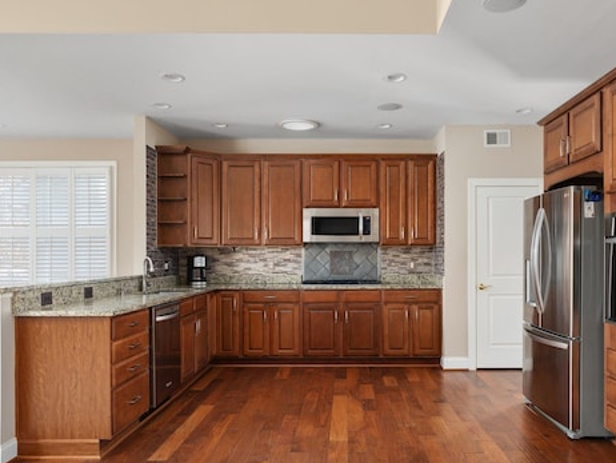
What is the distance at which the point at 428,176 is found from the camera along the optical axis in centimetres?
570

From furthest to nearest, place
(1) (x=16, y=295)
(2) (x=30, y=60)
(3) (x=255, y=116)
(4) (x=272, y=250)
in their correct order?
(4) (x=272, y=250) > (3) (x=255, y=116) > (2) (x=30, y=60) > (1) (x=16, y=295)

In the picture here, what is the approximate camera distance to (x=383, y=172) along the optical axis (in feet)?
18.8

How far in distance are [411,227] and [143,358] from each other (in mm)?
3201

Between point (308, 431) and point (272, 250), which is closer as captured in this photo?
point (308, 431)

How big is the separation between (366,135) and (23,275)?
4.34m

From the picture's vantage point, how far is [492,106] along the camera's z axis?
4729mm

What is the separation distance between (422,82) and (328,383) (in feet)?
9.10

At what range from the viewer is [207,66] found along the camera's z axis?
3.89 metres

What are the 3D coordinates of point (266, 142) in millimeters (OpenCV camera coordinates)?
(-482, -1040, 6209)

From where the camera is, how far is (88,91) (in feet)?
14.9

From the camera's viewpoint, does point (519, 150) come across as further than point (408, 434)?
Yes

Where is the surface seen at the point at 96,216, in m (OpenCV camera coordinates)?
(-2.46, -0.16, 6.30)

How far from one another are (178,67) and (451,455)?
3229mm

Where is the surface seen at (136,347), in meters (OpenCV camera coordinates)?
(-1.15, 0.78, 3.54)

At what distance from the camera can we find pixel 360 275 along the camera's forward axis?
20.1 ft

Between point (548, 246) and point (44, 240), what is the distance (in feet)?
18.2

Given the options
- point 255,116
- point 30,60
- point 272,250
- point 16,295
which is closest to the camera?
point 16,295

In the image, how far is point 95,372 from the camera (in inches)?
124

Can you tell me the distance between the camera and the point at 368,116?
5.15 meters

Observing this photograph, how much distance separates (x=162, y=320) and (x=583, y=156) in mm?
3239

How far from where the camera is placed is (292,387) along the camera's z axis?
15.3ft

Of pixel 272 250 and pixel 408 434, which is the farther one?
pixel 272 250
